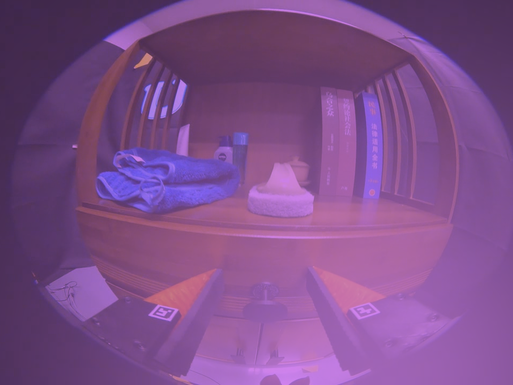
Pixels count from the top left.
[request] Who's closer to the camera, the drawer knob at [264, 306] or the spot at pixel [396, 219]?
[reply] drawer knob at [264, 306]
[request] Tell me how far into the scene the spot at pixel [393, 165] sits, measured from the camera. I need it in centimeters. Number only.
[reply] 27.9
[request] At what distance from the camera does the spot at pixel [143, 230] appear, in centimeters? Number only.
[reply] 13.4
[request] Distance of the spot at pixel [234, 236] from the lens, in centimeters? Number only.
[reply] 13.0
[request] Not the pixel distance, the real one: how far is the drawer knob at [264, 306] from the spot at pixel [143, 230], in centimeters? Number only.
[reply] 12.6
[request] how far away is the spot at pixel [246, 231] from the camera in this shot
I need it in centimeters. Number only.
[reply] 13.9
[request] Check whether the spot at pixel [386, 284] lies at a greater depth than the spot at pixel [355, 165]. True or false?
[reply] False.
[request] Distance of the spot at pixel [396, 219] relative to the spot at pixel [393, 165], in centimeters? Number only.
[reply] 20.7
